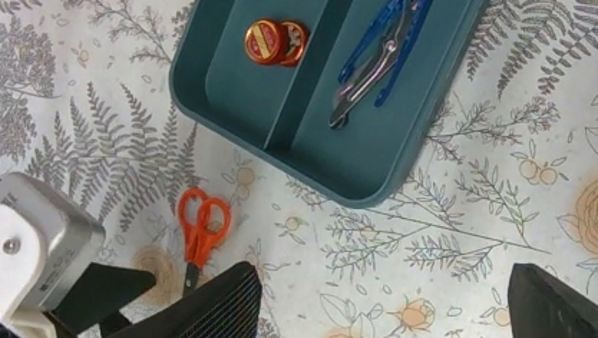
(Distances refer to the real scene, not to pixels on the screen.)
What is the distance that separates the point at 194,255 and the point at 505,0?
0.790ft

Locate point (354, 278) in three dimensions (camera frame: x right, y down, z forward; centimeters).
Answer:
(3.3, 6.2, 34.8)

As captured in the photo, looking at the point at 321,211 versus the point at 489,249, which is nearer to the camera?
the point at 489,249

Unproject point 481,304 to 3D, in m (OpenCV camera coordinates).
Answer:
(0.095, 0.071, 0.311)

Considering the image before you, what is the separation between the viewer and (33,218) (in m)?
0.25

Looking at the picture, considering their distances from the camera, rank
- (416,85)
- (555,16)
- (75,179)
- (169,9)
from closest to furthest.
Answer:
(555,16) → (416,85) → (169,9) → (75,179)

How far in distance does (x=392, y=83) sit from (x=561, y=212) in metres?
0.11

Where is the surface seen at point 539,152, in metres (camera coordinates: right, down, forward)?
(0.121, -0.008, 0.298)

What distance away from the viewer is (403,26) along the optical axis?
32.9 cm

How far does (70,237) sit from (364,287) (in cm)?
16.1

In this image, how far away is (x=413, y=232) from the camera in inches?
13.04

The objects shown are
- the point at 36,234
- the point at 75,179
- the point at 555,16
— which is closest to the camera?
the point at 36,234

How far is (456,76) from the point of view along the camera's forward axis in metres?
0.32

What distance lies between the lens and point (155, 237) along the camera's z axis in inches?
16.61

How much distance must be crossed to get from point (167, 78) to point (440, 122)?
0.19m

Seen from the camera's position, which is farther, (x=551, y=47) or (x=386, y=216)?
(x=386, y=216)

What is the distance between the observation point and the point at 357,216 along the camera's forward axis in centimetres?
34.8

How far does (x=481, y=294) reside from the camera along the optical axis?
311 millimetres

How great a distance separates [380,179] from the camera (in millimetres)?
339

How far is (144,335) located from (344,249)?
0.26 meters

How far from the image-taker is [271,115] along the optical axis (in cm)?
37.5

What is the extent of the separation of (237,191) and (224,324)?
27.2 cm

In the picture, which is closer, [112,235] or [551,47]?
[551,47]
